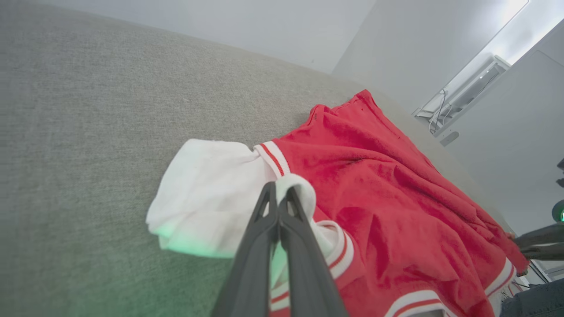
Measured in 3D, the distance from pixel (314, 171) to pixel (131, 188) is 12.6 centimetres.
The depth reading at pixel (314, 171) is 18.0 centimetres.
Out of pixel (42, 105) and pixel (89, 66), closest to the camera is pixel (42, 105).
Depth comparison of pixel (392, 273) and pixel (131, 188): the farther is pixel (392, 273).
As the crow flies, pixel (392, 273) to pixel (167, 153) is 17.2 centimetres.
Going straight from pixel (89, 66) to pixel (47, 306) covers 16.1 centimetres.
